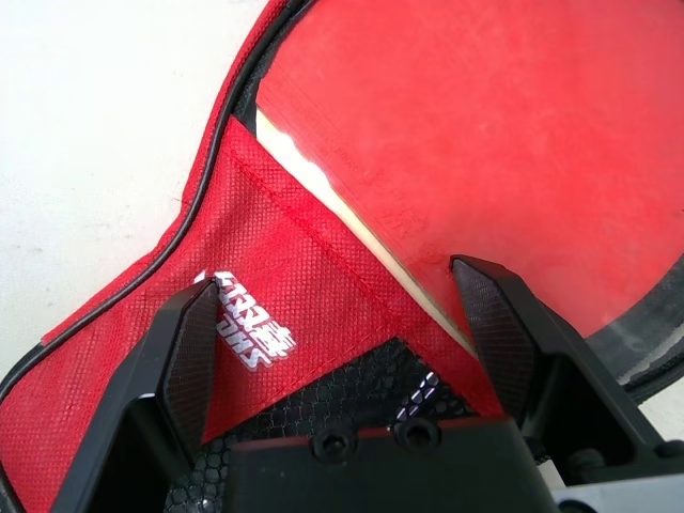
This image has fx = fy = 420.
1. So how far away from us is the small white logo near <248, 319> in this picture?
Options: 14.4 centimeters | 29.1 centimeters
14.4 centimeters
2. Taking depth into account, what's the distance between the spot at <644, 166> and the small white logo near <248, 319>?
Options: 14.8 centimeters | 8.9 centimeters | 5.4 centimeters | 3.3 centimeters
14.8 centimeters
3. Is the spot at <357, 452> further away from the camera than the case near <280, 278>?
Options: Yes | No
No
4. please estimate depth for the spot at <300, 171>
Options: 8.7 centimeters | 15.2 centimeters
15.2 centimeters
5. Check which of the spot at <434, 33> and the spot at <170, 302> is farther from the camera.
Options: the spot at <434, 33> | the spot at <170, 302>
the spot at <434, 33>
